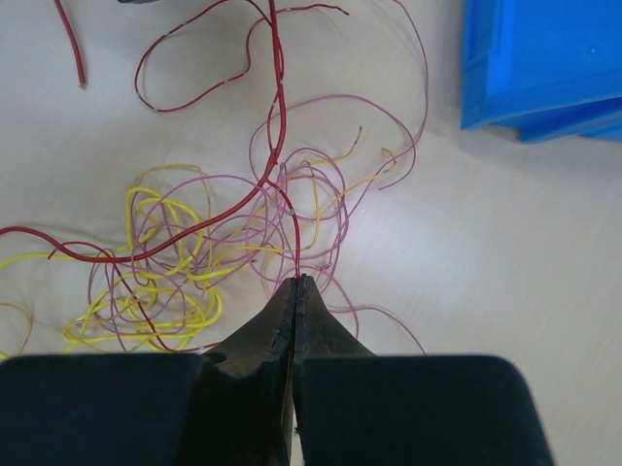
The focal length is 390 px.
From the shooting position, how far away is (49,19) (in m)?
0.240

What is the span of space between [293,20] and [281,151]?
0.090 metres

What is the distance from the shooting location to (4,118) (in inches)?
9.43

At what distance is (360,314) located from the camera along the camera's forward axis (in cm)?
28.0

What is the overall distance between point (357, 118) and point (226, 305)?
16.0 cm

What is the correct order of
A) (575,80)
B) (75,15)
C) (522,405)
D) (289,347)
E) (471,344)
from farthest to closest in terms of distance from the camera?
1. (471,344)
2. (75,15)
3. (575,80)
4. (289,347)
5. (522,405)

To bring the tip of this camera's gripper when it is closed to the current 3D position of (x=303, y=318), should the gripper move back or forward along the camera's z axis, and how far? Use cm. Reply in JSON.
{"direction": "back", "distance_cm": 5.0}

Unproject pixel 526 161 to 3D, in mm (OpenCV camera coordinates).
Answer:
(164, -57, 293)

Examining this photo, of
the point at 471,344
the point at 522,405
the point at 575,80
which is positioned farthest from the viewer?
the point at 471,344

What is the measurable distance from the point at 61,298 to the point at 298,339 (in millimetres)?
231

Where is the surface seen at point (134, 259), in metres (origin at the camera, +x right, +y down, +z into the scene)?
(-0.119, 0.016, 0.255)

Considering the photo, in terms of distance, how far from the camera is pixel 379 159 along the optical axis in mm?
276

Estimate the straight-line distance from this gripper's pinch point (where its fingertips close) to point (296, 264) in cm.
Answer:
12.1

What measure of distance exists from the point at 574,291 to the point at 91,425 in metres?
0.357

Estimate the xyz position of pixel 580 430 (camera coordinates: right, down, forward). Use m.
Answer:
(0.219, 0.159, 0.311)

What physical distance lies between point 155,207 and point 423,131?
0.641ft

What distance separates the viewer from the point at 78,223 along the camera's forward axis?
0.249 m

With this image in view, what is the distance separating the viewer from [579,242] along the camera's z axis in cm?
30.3

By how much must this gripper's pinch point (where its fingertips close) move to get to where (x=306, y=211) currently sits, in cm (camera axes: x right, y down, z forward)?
(0.1, -3.7, 12.1)

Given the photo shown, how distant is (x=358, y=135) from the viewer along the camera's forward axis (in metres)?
0.273

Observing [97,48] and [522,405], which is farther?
[97,48]

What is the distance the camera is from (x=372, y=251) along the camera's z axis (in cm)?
27.9

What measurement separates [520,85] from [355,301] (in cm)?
20.4

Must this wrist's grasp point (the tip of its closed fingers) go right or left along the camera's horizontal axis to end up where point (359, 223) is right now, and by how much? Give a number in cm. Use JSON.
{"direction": "right", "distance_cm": 3.8}

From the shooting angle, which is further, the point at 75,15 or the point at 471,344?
the point at 471,344

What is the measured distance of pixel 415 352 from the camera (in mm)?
287

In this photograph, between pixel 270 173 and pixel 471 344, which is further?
pixel 471 344
